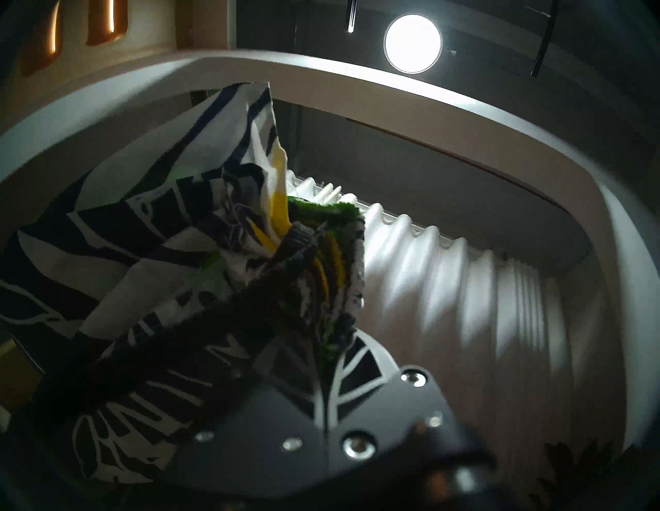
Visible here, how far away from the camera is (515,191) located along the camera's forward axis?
3.063 meters

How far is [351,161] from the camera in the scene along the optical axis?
156.75 inches

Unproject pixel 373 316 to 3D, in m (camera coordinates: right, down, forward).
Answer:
(0.250, 0.329, 1.301)

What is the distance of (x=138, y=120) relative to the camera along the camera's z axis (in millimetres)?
1880

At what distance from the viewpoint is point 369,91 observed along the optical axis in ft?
3.867

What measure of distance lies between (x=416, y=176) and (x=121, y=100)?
11.652ft

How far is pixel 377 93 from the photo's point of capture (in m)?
1.163

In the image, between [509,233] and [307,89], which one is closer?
[307,89]

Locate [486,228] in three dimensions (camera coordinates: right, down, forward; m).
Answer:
(2.347, -0.371, 3.495)

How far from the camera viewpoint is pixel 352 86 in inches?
47.21

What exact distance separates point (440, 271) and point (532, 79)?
2939mm

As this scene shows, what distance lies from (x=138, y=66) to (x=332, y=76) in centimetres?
114.5

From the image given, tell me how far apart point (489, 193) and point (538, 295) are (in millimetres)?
2287

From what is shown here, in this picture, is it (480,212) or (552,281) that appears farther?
(480,212)

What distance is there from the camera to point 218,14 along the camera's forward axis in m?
1.540

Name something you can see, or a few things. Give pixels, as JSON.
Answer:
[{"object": "waistband", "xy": [332, 302]}]

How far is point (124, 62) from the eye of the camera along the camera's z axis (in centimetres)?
139.0

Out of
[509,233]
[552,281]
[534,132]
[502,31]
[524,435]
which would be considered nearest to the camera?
[524,435]
